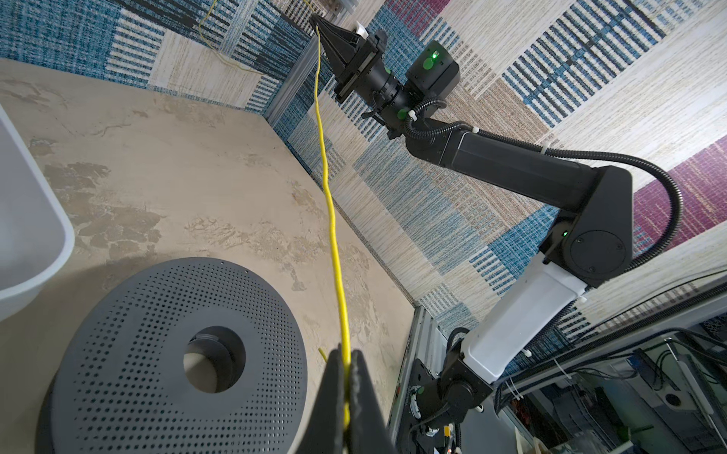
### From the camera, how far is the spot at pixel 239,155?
Roughly 22.5 inches from the viewpoint.

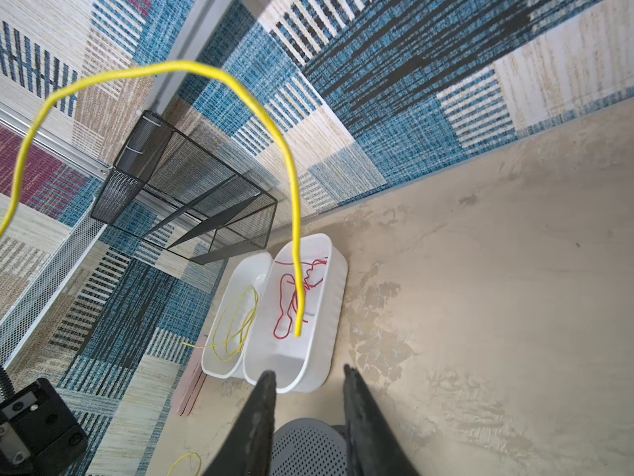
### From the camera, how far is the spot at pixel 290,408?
Roughly 17.0 inches from the viewpoint.

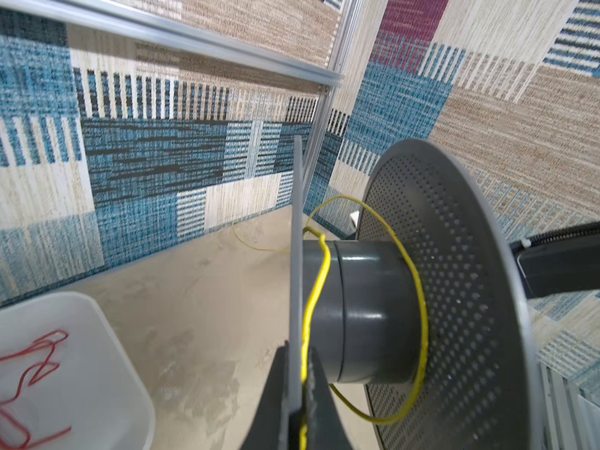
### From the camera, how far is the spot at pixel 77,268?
Roughly 17.5 inches from the viewpoint.

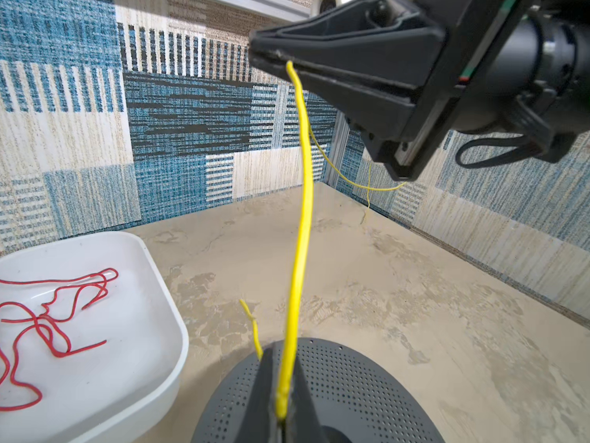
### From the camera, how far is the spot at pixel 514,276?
Roughly 22.9 inches from the viewpoint.

